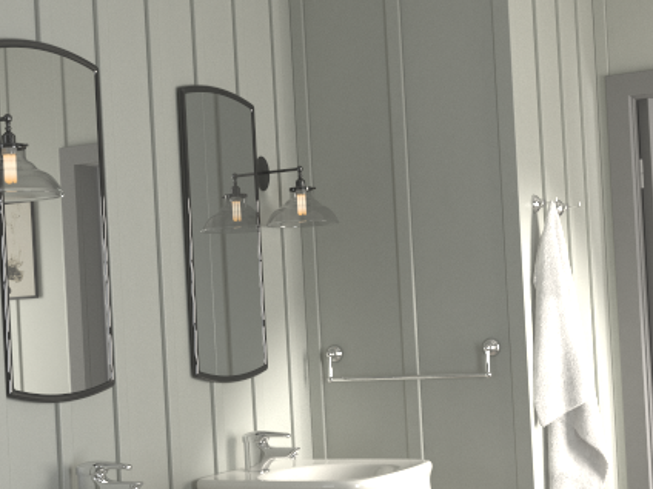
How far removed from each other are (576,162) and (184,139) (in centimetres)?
161

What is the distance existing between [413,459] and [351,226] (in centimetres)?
78

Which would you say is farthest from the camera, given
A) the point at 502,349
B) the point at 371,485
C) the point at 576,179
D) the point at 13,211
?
the point at 576,179

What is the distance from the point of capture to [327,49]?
4.54 m

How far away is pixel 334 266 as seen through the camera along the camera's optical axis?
450 centimetres

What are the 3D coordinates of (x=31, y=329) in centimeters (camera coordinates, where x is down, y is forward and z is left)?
(20, 322, 70)

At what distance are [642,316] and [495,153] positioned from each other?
3.87ft

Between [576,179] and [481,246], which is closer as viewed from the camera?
[481,246]

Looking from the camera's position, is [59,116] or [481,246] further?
[481,246]

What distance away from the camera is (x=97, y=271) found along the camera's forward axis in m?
3.48

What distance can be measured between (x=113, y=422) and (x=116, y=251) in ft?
1.47

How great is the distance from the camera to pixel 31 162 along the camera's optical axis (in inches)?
129

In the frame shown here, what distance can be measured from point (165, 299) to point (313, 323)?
0.86 meters

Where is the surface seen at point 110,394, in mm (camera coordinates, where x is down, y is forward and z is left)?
(390, 3510, 562)

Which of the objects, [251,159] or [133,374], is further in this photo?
[251,159]

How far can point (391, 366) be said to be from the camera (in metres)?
4.40

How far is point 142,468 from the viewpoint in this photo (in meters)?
3.61

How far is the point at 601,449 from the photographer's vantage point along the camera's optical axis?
426 cm

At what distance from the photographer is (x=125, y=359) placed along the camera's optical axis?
11.7ft

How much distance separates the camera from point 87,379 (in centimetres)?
340

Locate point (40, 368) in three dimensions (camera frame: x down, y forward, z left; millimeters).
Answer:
(297, 3241, 685)

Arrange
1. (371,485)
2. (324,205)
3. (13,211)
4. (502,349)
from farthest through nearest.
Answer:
(324,205), (502,349), (371,485), (13,211)

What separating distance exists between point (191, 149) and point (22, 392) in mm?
1038
